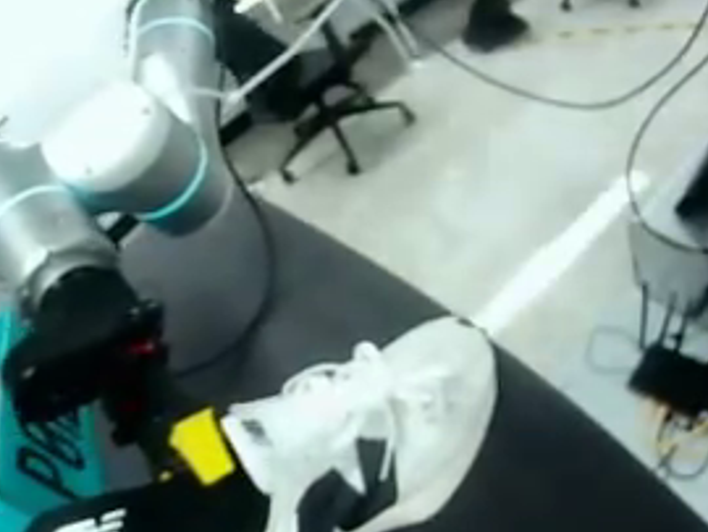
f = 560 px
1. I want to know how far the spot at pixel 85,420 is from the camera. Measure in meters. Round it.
Roughly 0.63 m.
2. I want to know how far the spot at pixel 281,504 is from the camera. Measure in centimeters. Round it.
Maybe 32 cm.
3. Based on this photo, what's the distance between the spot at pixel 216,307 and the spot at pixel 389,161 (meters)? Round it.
Around 1.75 m, point to point.
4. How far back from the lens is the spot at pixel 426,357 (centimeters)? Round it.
Around 39 cm.
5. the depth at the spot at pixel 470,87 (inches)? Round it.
Somewhere near 98 in.
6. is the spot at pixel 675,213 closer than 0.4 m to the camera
no
